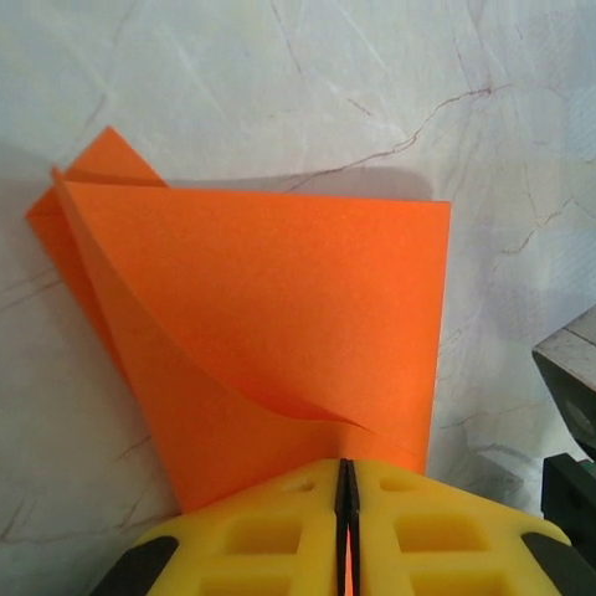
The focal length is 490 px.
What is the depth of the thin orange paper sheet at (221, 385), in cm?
7.3
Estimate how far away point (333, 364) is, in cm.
9.0
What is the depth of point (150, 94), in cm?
6.0
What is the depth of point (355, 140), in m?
0.089
